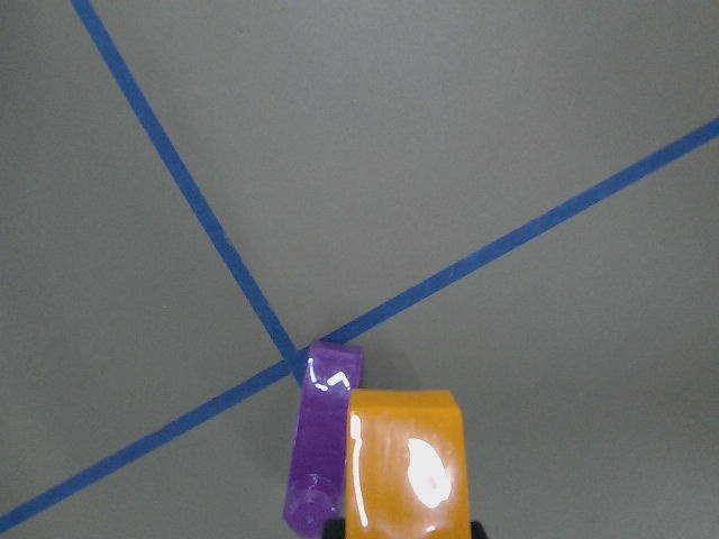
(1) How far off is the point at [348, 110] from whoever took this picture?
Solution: About 305 millimetres.
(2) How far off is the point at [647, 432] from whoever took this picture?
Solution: About 312 millimetres.
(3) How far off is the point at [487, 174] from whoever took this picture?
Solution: About 305 millimetres.
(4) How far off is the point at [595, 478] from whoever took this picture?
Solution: About 314 millimetres.
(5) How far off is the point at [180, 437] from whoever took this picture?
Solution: About 319 millimetres.
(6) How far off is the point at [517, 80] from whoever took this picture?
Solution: About 301 millimetres.
